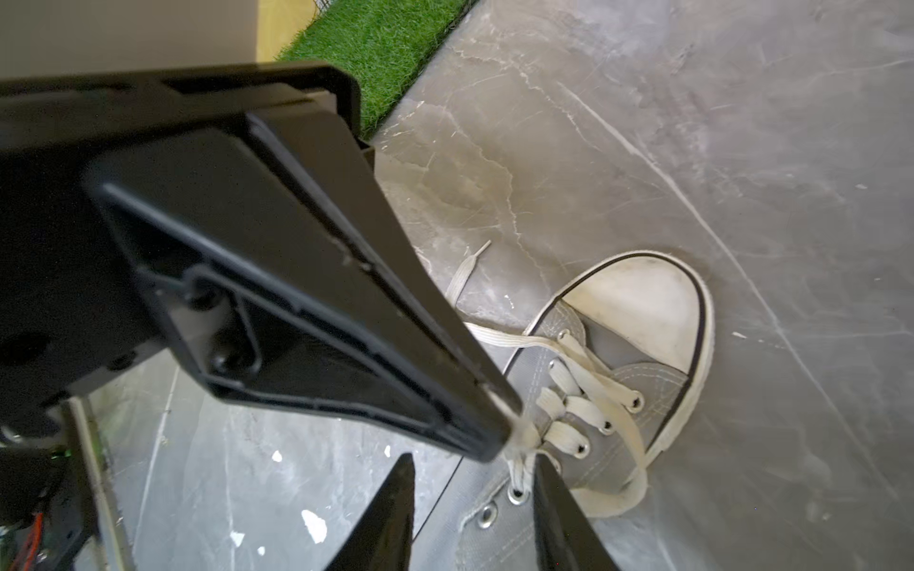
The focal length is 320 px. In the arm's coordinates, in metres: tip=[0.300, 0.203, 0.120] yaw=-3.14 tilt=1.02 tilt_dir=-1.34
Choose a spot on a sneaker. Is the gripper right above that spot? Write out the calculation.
Sneaker: pixel (607, 367)
Spot straight below the gripper: (514, 474)
Gap right in the picture ≈ 0.047 m
Gap up in the picture ≈ 0.044 m
Picture right, in the arm's axes = (cos(yaw), sin(yaw)) = (cos(-3.14), sin(-3.14)) = (-1.000, -0.002)
Picture up, in the arm's axes = (-sin(yaw), cos(yaw)) = (0.002, -1.000)
Move = gap right · picture right + gap up · picture up = 0.047 · (-1.000, -0.002) + 0.044 · (0.002, -1.000) = (-0.047, -0.044) m
Target = tip + move = (0.300, 0.203) + (-0.047, -0.044) = (0.253, 0.159) m
Length of the move = √((-0.047)² + (-0.044)²) = 0.064 m
Lined up (within 0.02 m)? 0.064 ≥ 0.02, so no
